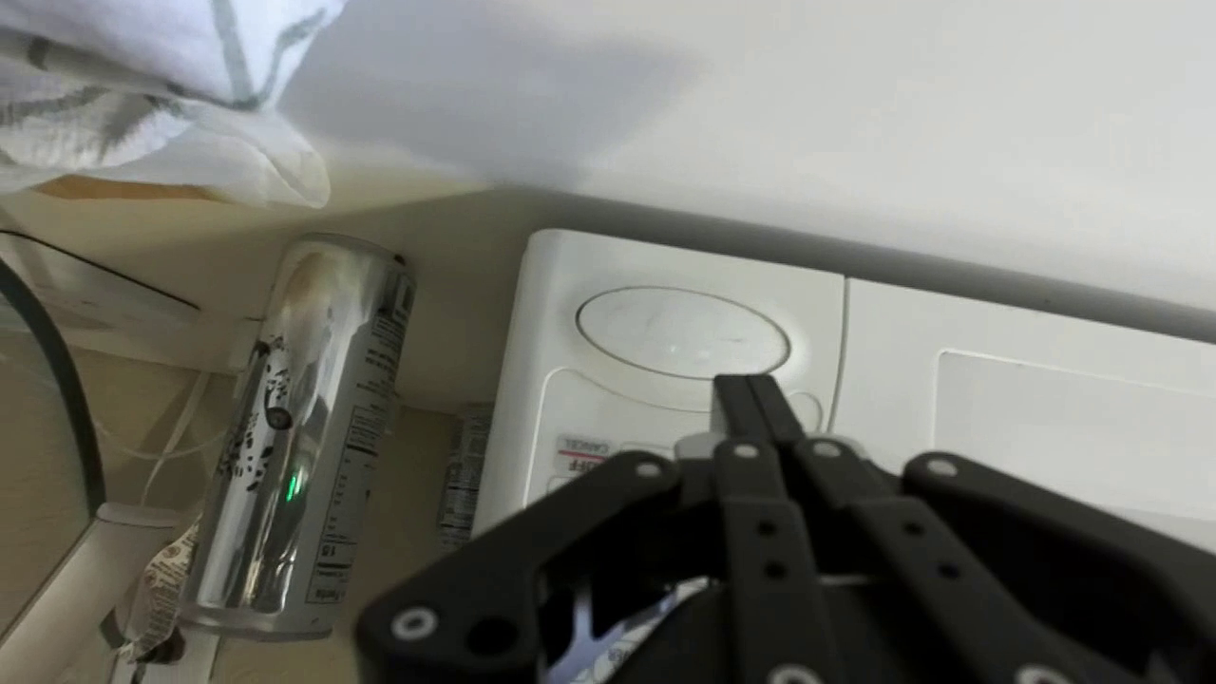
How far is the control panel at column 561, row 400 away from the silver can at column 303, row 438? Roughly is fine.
About 11cm

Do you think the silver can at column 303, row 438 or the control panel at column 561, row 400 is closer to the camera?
The control panel

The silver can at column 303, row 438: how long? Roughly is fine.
About 15cm

